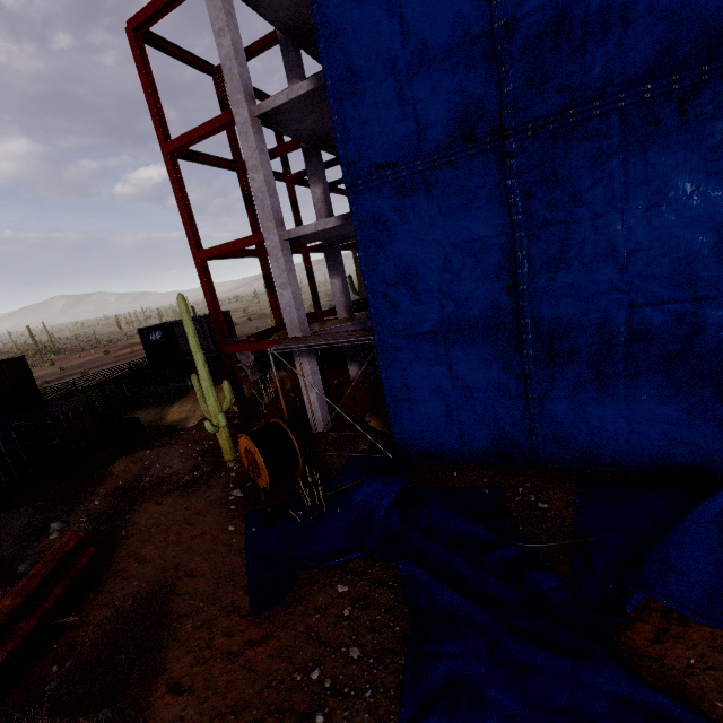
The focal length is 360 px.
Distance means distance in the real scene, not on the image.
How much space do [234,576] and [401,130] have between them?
1088 cm

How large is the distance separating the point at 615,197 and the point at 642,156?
0.76m

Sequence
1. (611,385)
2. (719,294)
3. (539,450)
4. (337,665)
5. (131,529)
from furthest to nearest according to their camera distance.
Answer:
(131,529), (539,450), (611,385), (719,294), (337,665)

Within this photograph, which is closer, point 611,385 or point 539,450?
point 611,385

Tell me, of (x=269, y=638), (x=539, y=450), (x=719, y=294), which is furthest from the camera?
(x=539, y=450)

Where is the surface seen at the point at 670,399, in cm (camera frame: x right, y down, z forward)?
(676, 83, 791)

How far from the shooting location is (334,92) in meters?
8.88

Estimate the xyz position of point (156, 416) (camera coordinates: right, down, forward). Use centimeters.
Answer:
(-1173, 314, 2069)

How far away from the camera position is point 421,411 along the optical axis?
34.4 feet

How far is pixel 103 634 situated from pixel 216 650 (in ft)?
8.87

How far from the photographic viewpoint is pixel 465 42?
7.53m

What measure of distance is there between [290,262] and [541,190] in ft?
28.0

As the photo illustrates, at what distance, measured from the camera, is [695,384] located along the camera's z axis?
765 centimetres

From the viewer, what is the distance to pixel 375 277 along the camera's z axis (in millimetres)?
9859

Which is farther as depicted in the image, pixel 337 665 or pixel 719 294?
pixel 719 294

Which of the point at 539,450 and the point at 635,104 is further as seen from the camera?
the point at 539,450

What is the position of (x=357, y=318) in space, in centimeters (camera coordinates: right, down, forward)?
(-17, -190, 1580)

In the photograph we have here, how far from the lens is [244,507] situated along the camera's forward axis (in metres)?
10.5

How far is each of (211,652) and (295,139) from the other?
16386mm

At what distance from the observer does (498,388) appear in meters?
9.37

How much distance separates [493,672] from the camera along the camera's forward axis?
5.11 metres

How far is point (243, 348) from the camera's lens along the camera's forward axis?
15.2m

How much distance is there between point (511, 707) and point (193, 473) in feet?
37.5
